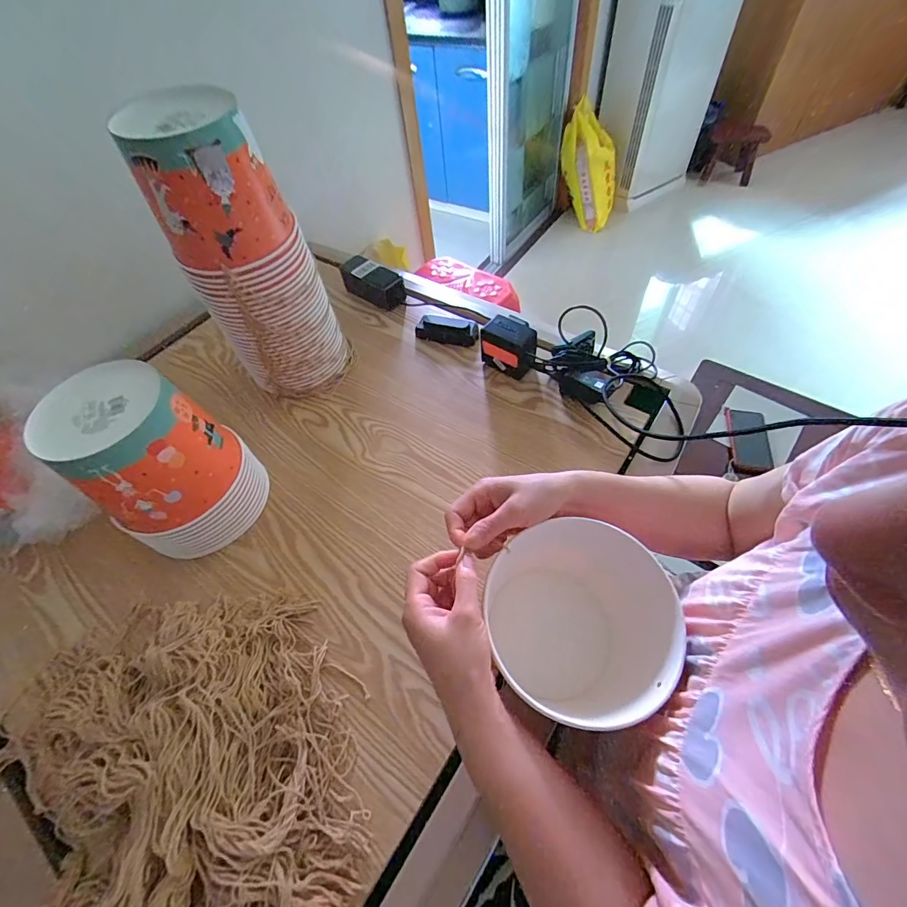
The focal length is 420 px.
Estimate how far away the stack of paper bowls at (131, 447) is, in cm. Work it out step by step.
Edge pixels: (60, 382), (242, 536)
Actual size ≈ 28.3 cm
Apparent size = sqrt((242 - 60)^2 + (536 - 382)^2) = 238 px
Depth = focal length * actual size / apparent size = 420 * 28.3 / 238 = 49.9 cm
